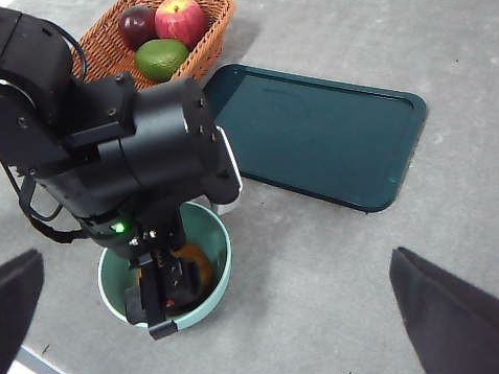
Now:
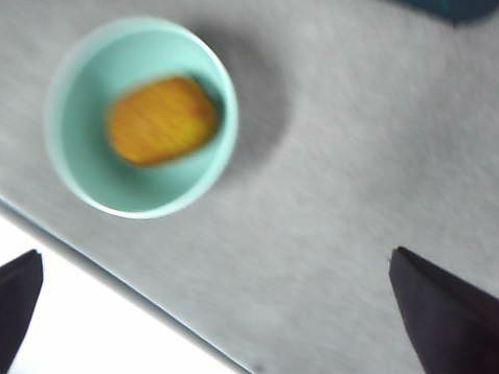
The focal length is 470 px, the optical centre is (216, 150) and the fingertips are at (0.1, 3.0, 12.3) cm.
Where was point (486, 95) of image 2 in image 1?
[393, 251]
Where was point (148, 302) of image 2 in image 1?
out of view
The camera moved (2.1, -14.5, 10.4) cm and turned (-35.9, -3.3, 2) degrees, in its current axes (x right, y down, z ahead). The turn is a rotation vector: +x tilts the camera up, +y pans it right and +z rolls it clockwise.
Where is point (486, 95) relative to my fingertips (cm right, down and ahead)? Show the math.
Same point in image 1: (393, 251)
Lens distortion: small
Without the rotation = (393, 251) rotated by (35.9, 3.3, -2) degrees = (438, -66)
Disparity in y = -66 - 95 = -161 px
Pixels from centre = -66 - 150 = -216 px
Depth = (focal length * move down - pixels from centre * move ahead) / disparity = (470 * (-14.5) - (-216) * 10.4) / (-161) = (-6815 - (-2246.4)) / (-161) = -4568.6 / (-161) = 28.4 cm
Right of the camera = (x - centre x) * depth / focal length = (486 - 216) * 28.4 / 470 = 16.3 cm
Down from the camera = (y - centre y) * depth / focal length = (95 - 150) * 28.4 / 470 = -3.3 cm
Offset = (right, down, depth) - fingertips = (16.3, -3.3, 28.4) - (0.1, 3.0, 12.3) = (16.2, -6.3, 16.1) cm
Is that point where the fingertips would close? no
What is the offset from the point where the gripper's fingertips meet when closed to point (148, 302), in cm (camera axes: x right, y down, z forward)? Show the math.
Same point in image 1: out of view, so can't triangulate
Depth by eye ≈ 33.0 cm
Right of the camera = (x - centre x) * depth / focal length = (148 - 216) * 33.0 / 470 = -4.8 cm
Down from the camera = (y - centre y) * depth / focal length = (302 - 150) * 33.0 / 470 = 10.7 cm
Offset = (right, down, depth) - fingertips = (-4.8, 10.7, 33.0) - (0.1, 3.0, 12.3) = (-4.9, 7.7, 20.7) cm
Is that point where the fingertips would close? no
